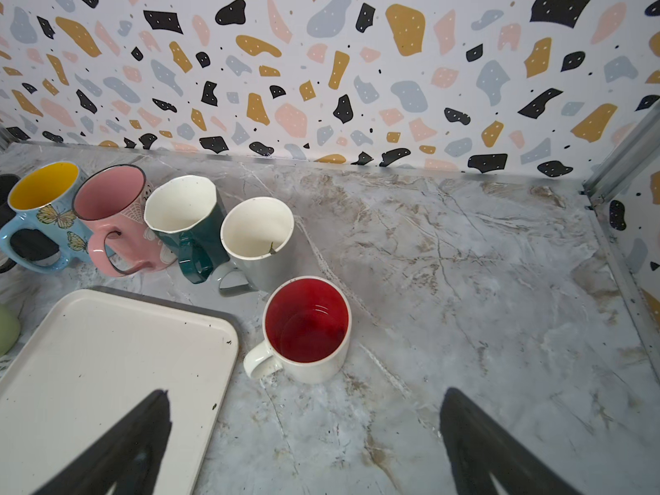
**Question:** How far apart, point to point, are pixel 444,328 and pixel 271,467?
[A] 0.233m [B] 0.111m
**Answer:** [A]

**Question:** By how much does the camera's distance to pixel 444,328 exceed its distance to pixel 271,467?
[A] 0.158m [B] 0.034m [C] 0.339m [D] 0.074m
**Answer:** [D]

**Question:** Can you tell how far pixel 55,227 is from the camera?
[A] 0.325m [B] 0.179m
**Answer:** [A]

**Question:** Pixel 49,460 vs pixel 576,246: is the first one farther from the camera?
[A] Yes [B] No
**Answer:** [B]

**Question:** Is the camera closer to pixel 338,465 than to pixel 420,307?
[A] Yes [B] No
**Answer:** [A]

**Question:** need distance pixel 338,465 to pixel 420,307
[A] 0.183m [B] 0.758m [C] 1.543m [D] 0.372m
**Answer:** [A]

